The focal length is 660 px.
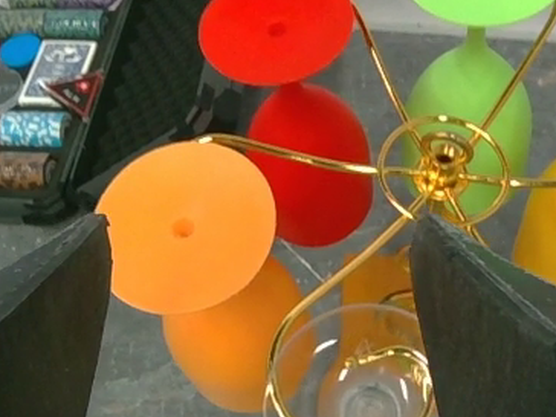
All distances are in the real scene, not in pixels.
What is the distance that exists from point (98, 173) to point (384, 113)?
0.306m

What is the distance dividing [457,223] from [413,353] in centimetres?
7.4

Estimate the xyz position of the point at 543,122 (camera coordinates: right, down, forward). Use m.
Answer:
(0.275, -0.089, 0.683)

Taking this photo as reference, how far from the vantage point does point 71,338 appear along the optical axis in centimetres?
11.7

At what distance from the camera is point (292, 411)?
9.14 inches

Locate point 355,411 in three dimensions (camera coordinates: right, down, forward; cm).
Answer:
(2.6, 6.7, 22.7)

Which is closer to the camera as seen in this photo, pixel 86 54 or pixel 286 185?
pixel 286 185

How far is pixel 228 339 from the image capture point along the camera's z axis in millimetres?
312

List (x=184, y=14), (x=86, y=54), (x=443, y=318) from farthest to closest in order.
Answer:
(x=86, y=54)
(x=184, y=14)
(x=443, y=318)

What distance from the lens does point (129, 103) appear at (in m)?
0.665

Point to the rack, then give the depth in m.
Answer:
(445, 165), 0.280 m

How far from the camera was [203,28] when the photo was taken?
0.312 meters

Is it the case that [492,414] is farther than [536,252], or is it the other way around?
[536,252]

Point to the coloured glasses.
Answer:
[181,226]

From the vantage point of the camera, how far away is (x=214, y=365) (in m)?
0.328

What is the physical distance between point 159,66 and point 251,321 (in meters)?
0.409

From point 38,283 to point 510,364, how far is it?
0.070 meters

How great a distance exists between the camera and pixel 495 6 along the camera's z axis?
30.3 centimetres

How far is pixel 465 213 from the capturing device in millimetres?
293
